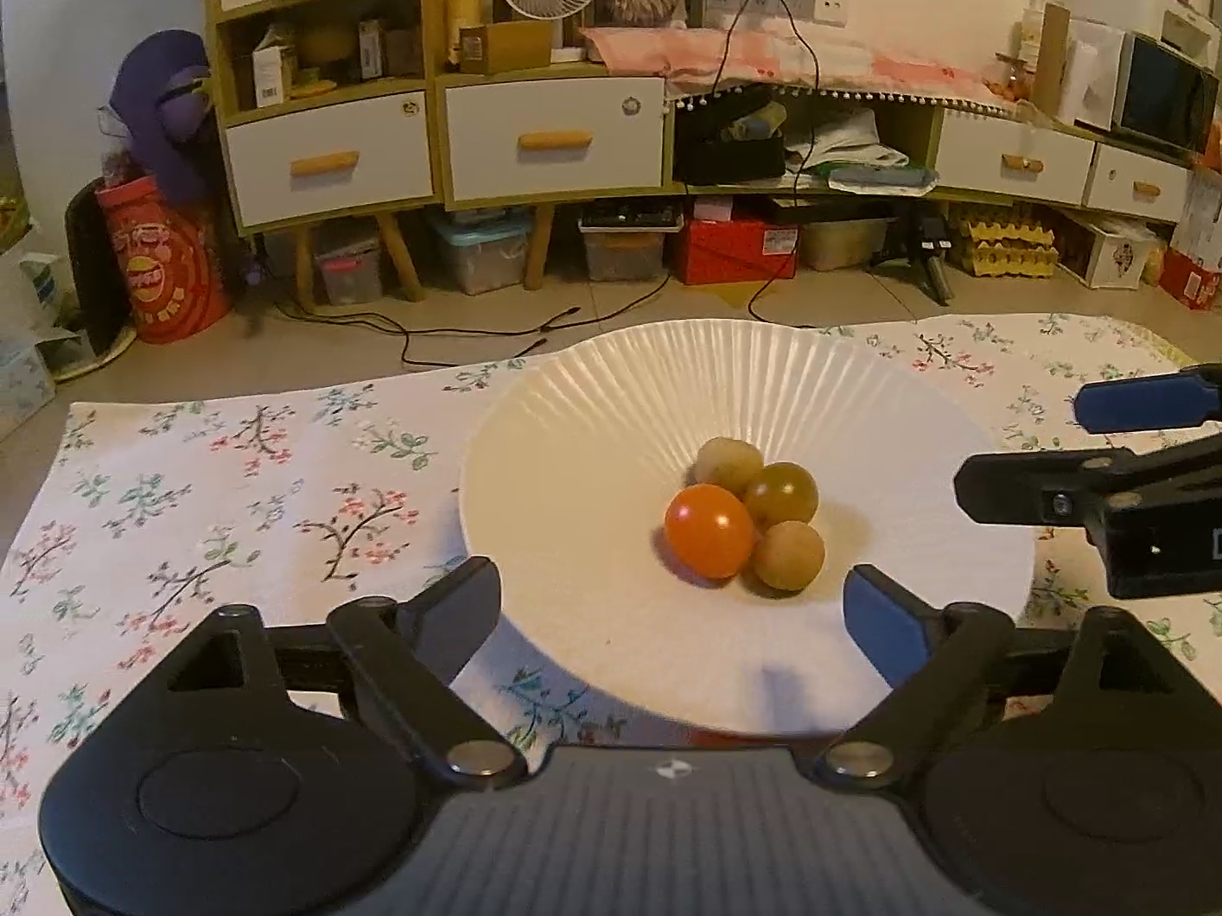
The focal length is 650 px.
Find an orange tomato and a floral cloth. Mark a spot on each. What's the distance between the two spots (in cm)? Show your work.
Orange tomato: at (708, 527), depth ~ 22.4 cm
Floral cloth: at (290, 504), depth ~ 25.5 cm
Difference across the image ~ 18.6 cm
Depth difference = 25.5 - 22.4 = 3.1 cm
Total distance = sqrt(difference across the image**2 + depth difference**2) = sqrt(18.6**2 + 3.1**2) = 18.9 cm
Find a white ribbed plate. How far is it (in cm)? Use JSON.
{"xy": [578, 461], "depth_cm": 25.5}
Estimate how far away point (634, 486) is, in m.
0.263
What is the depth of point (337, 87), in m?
0.883
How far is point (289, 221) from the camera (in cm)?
93.2
